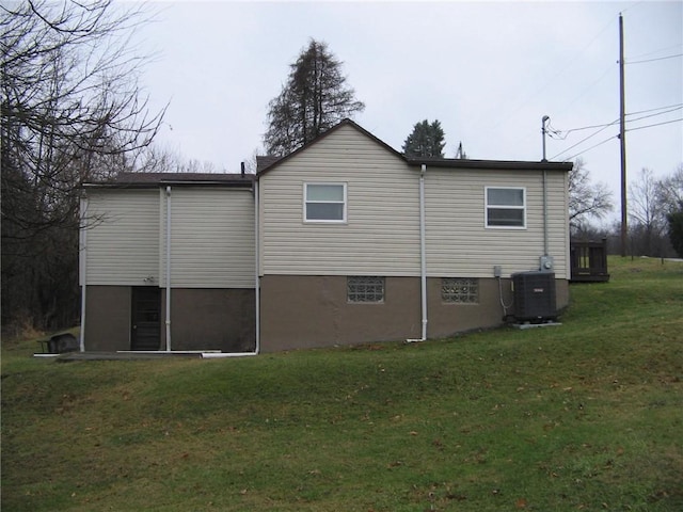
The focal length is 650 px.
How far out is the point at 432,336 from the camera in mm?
15758

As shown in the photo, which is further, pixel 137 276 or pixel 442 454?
pixel 137 276

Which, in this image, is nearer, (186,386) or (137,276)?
(186,386)

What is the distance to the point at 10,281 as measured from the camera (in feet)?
101

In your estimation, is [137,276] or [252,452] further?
[137,276]

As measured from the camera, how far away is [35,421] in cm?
1127

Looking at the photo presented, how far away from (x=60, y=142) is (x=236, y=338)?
11135 mm

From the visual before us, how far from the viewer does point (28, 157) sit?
8.22 metres

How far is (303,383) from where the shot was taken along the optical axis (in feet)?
37.1

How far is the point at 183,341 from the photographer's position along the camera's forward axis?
18641 mm

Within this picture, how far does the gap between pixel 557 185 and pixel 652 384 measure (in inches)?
308

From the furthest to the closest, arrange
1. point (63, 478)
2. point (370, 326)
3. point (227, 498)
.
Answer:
point (370, 326) → point (63, 478) → point (227, 498)

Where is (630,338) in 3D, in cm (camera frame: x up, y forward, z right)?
(-150, 1181, 523)

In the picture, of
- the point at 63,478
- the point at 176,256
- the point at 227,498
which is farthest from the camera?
the point at 176,256

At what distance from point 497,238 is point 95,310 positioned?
466 inches

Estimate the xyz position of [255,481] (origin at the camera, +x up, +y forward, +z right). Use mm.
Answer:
(-2597, 7496, -988)

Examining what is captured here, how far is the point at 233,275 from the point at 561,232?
9182 mm

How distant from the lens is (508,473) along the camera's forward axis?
7.01 m

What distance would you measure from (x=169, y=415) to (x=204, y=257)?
348 inches

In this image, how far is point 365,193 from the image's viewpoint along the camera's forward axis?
15.9 meters

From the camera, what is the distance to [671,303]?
50.8ft

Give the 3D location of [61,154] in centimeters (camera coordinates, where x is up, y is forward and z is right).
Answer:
(134, 858, -369)

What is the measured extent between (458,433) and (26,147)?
21.4 feet
